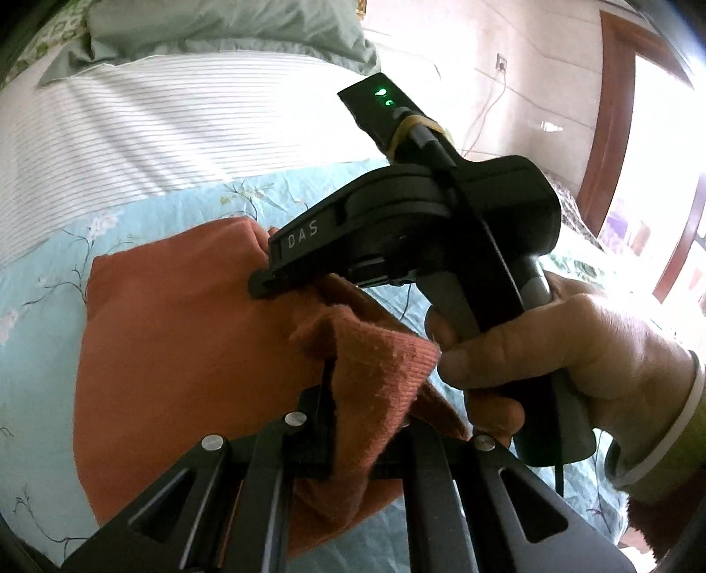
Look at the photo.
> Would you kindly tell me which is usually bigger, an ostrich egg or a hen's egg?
An ostrich egg is much bigger than a hen's egg.
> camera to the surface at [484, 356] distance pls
3.2 inches.
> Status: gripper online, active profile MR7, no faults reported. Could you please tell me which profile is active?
Profile MR7
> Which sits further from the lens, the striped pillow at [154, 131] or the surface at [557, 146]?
The surface at [557, 146].
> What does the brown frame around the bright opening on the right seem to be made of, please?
It looks like wood
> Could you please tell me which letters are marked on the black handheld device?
The letters DAS
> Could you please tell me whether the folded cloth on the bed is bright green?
No, the folded cloth is a rusty orange colour.
